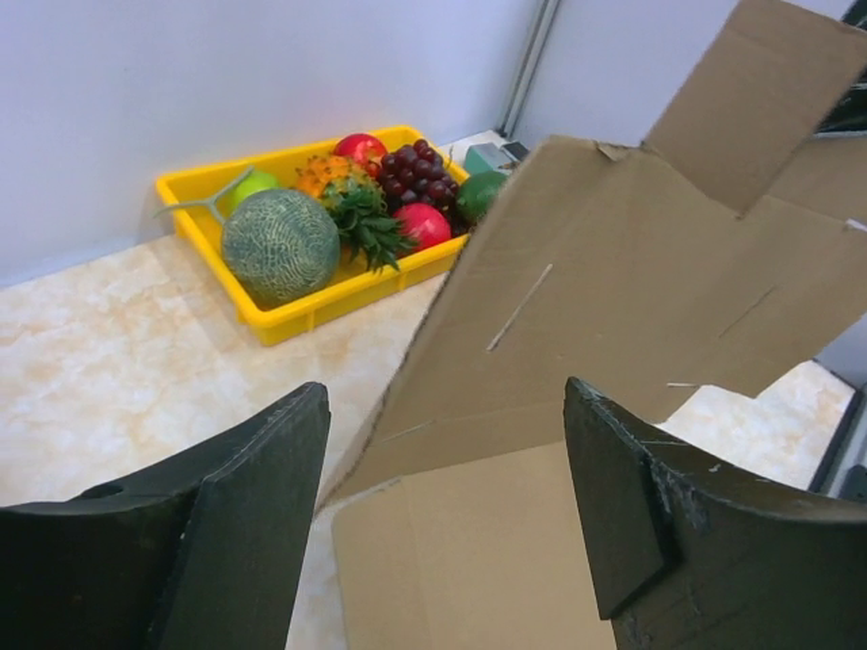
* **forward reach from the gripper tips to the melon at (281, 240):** 0.304 metres
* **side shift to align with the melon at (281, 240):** left: 0.156 metres
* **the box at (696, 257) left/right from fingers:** right: 0.141 metres
